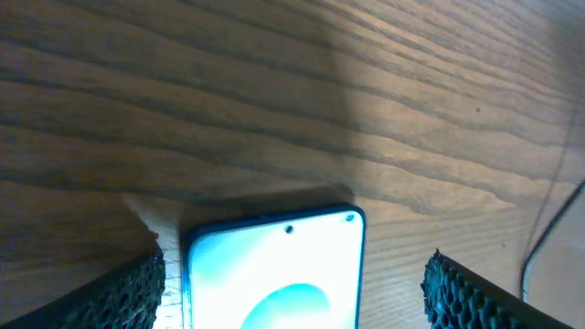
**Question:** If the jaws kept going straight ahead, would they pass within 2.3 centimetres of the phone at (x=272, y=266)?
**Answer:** Yes

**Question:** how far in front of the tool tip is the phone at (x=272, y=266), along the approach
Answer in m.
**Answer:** 0.012 metres

